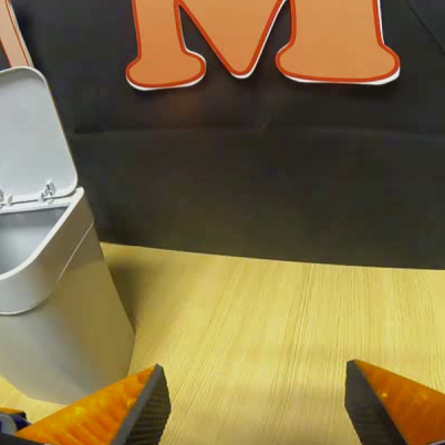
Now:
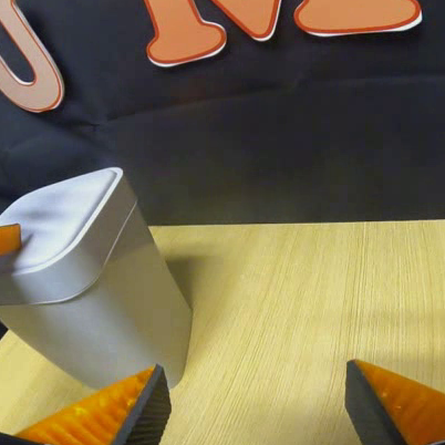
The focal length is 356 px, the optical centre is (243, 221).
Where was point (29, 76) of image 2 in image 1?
[6, 76]
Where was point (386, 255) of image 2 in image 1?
[329, 294]
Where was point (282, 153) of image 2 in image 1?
[240, 188]
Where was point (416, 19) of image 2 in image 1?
[393, 74]
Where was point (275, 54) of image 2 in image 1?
[249, 93]
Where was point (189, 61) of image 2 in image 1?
[165, 88]
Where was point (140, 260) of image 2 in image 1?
[89, 278]
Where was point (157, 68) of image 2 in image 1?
[133, 89]
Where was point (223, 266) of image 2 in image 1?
[169, 292]
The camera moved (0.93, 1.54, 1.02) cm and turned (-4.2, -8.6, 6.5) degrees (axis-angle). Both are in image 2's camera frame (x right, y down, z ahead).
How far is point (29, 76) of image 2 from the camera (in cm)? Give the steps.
Match in image 1: (6, 76)
Lens distortion: too large to triangulate
Depth by eye ≈ 52.1 cm
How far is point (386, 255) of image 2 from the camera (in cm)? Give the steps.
Match in image 1: (329, 294)
Lens distortion: too large to triangulate
Depth by eye ≈ 57.7 cm
